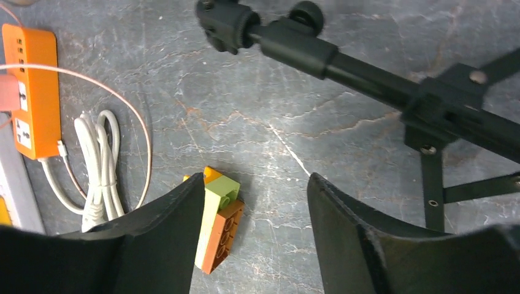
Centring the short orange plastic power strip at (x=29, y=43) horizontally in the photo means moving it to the right.
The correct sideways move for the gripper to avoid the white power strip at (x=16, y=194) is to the right.
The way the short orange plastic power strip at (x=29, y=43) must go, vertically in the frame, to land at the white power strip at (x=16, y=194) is down.
